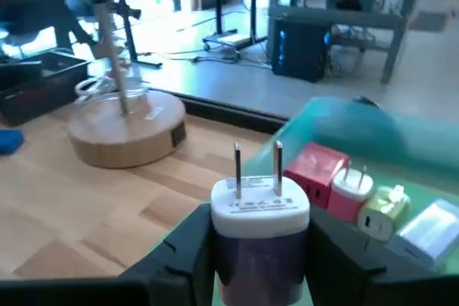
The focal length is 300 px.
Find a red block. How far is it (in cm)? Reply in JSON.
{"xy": [315, 167], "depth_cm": 27.1}
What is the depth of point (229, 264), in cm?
8.8
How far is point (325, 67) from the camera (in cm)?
288.9
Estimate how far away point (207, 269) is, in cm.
7.9
